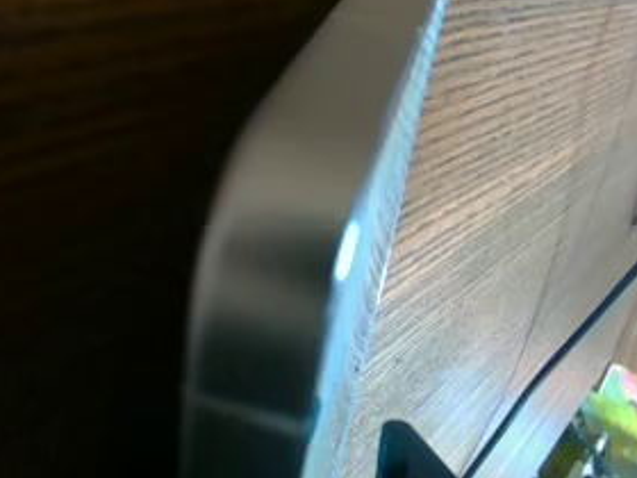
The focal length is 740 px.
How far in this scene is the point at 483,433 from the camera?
31.7 centimetres

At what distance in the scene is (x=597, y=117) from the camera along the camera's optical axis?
233 mm

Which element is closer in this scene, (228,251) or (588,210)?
(228,251)

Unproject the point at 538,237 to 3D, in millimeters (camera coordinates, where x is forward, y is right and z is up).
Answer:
(237, 69, 1)

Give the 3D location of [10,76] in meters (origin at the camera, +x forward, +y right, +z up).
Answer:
(0.054, -0.023, 0.012)

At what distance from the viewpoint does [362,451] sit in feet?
0.578

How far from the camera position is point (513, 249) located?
8.41 inches

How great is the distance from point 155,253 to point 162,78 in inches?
0.79

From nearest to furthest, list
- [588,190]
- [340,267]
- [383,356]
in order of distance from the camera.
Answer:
[340,267] → [383,356] → [588,190]

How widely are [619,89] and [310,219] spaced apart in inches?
8.51

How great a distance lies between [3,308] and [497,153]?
0.399 ft

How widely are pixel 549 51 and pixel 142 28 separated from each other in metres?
0.121

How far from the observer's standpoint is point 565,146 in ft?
0.696

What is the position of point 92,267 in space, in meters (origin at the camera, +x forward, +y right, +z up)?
(0.071, -0.022, -0.003)

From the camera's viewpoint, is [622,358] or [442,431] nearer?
[442,431]

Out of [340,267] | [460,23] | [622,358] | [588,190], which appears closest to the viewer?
[340,267]

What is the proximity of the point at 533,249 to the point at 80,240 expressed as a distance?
0.192 m

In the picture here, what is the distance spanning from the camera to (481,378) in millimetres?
259

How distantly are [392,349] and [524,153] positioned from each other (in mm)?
60

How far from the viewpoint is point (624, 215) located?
387 millimetres

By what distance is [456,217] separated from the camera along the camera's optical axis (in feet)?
0.521

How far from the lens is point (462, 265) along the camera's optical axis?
178 millimetres

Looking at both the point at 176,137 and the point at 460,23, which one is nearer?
the point at 176,137
